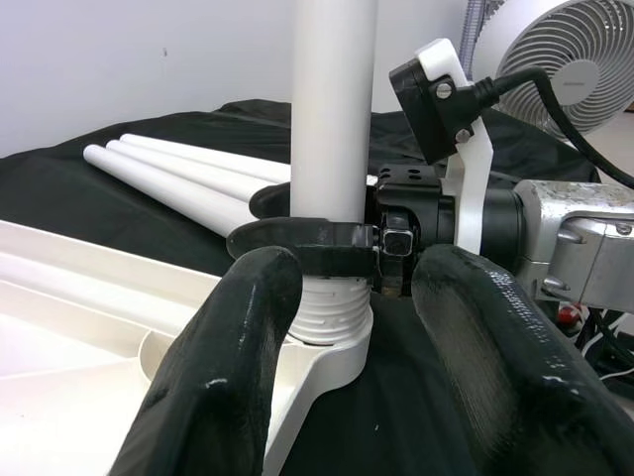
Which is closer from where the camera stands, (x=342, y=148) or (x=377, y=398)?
(x=342, y=148)

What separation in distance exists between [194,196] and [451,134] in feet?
0.814

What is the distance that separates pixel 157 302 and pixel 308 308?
0.111 m

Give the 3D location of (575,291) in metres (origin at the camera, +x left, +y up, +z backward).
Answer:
(-0.112, -0.024, -0.176)

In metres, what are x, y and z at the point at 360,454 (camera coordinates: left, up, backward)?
(-0.018, -0.104, -0.189)

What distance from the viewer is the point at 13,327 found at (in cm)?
24.3

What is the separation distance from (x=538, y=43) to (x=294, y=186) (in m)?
0.526

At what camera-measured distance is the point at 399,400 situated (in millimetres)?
212

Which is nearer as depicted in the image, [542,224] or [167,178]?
[542,224]

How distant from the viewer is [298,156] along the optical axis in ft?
0.586

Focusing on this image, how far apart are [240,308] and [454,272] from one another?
43mm

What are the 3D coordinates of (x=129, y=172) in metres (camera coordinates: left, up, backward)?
(0.193, 0.064, -0.398)

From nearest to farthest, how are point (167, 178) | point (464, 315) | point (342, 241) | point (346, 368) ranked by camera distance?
1. point (464, 315)
2. point (342, 241)
3. point (346, 368)
4. point (167, 178)

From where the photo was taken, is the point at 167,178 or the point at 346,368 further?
the point at 167,178

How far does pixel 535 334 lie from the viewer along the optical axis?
6.0 cm

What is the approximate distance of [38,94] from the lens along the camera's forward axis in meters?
0.470

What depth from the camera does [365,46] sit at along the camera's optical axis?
0.161 meters

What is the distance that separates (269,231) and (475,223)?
0.087 metres

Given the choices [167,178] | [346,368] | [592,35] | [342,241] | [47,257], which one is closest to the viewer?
[342,241]

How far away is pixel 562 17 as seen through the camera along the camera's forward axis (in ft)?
1.683

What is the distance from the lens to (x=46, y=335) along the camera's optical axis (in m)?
0.238

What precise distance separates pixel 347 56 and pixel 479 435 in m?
0.143

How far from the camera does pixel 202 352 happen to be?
0.196ft
